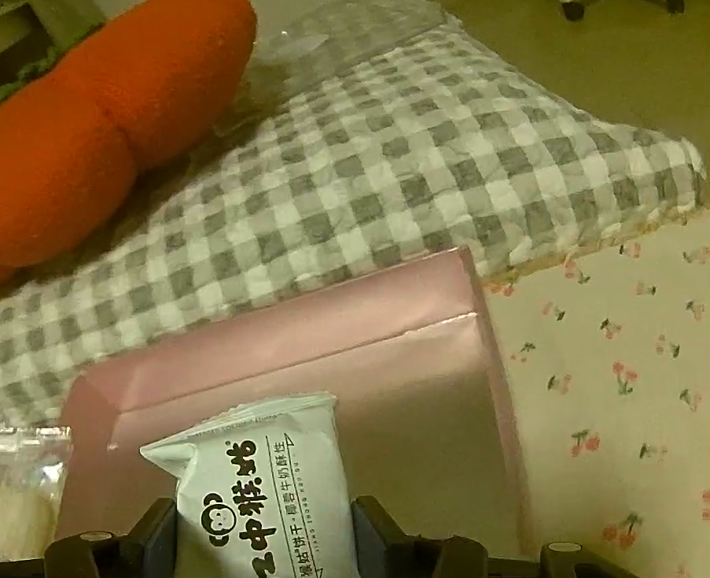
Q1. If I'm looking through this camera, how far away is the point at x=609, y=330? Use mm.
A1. 274 millimeters

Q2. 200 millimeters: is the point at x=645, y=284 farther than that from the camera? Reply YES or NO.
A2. YES

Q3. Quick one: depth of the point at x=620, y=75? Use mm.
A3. 1196 millimeters

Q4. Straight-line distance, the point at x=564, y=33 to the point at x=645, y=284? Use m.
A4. 1.435 meters

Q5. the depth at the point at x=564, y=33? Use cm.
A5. 145.4 centimeters

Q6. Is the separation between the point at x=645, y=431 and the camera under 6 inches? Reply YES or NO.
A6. NO

